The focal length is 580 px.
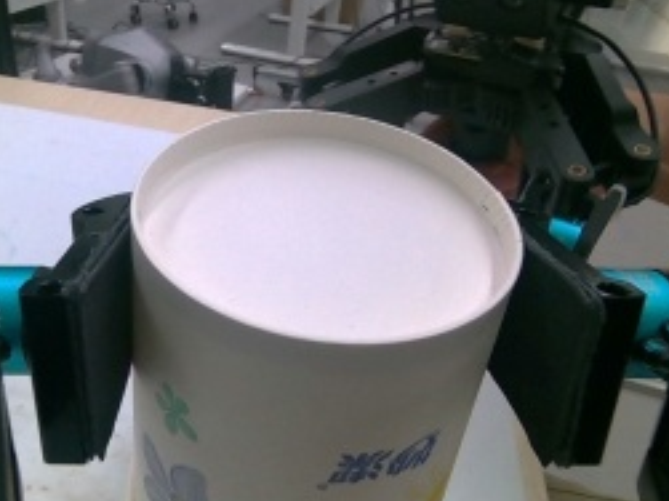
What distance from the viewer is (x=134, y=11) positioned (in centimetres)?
304.5

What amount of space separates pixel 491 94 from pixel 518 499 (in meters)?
0.175

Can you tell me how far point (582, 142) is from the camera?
0.209 meters

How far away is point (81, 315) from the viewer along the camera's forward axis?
70 millimetres

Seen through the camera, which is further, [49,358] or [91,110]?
[91,110]

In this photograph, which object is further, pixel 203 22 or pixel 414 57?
pixel 203 22

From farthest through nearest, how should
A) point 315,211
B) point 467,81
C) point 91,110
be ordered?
point 91,110 → point 467,81 → point 315,211

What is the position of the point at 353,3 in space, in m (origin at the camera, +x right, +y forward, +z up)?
(0.099, 3.285, 1.404)

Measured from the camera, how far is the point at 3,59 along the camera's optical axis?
3.985 feet

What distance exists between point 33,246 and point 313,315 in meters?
0.340

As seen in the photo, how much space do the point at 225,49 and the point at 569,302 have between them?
282.1 cm

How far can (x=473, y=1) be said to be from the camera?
208 mm

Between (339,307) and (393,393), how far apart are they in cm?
1.2

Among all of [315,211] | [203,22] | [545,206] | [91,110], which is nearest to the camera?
[315,211]

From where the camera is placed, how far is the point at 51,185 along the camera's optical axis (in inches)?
16.41

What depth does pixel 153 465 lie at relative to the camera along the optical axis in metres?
0.093

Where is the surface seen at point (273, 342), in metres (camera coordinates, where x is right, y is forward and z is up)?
(-0.007, 0.069, -0.011)

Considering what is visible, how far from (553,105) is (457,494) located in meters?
0.169

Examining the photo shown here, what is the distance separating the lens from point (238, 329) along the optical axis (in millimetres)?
69

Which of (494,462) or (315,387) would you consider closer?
(315,387)

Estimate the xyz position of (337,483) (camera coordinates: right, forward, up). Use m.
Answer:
(0.000, 0.082, -0.032)

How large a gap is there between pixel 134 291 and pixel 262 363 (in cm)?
2.5

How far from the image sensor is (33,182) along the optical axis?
415 millimetres
